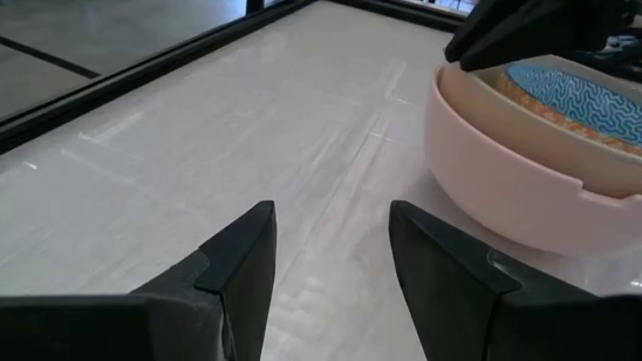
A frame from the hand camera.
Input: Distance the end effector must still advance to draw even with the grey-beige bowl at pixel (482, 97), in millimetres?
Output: Approximately 121 mm.
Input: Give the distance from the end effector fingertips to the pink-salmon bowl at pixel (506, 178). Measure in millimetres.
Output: Approximately 150 mm.
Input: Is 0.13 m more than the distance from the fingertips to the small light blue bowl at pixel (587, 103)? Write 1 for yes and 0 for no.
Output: 0
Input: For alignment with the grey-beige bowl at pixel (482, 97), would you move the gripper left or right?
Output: Right.
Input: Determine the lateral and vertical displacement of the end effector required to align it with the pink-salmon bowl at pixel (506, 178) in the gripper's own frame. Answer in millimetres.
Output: Right: 108 mm, then down: 30 mm.
